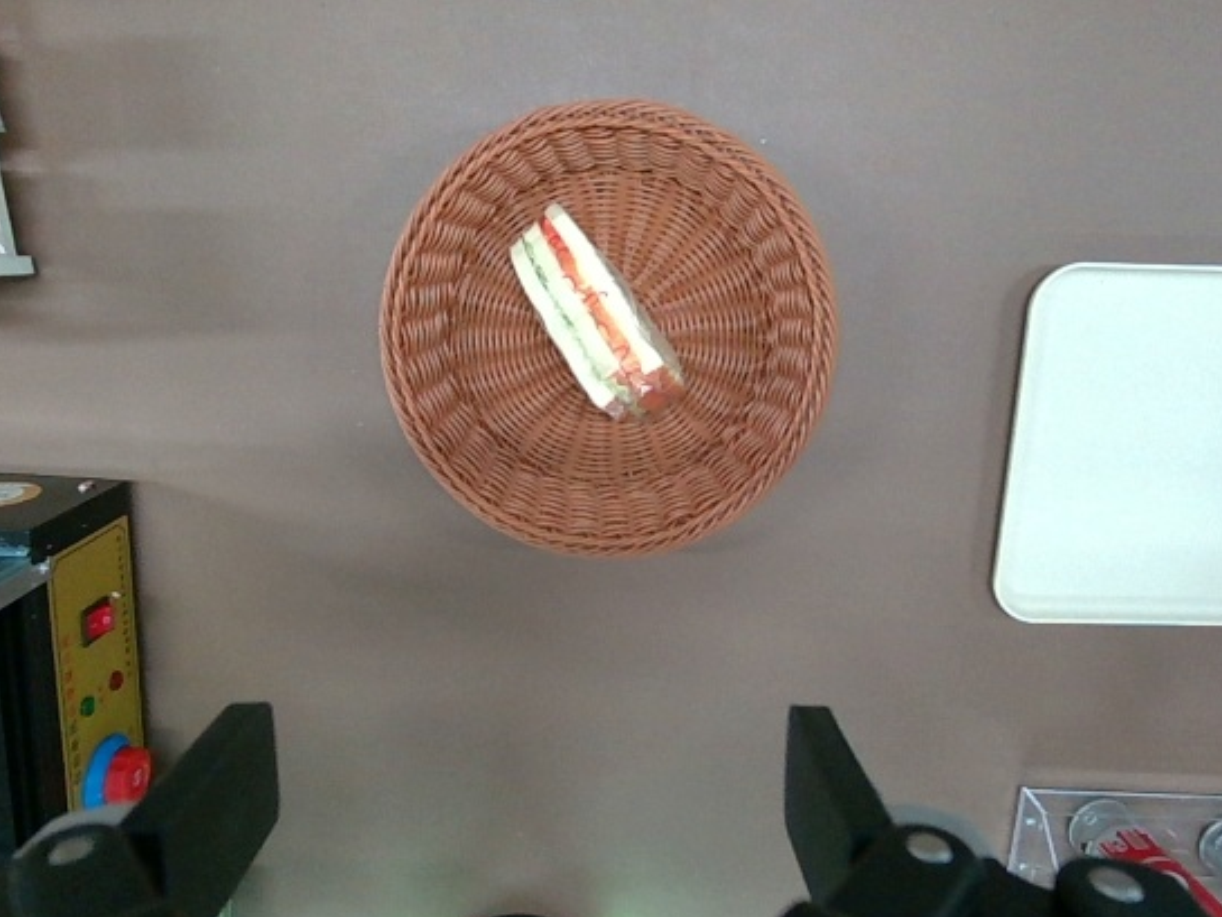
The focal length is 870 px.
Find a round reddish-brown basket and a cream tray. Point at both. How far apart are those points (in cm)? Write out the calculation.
Round reddish-brown basket: at (467, 418), depth ≈ 60.8 cm
Cream tray: at (1171, 442), depth ≈ 62.6 cm
Offset in the image plane ≈ 50.7 cm
Depth offset = 62.6 - 60.8 = 1.8 cm
Straight-line distance = √(offset in the image plane² + depth offset²) = √(50.7² + 1.8²) = 50.7 cm
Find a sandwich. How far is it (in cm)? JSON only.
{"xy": [593, 315], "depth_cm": 50.9}
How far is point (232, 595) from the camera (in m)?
0.658
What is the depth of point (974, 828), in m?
0.696
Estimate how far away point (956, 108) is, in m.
0.579
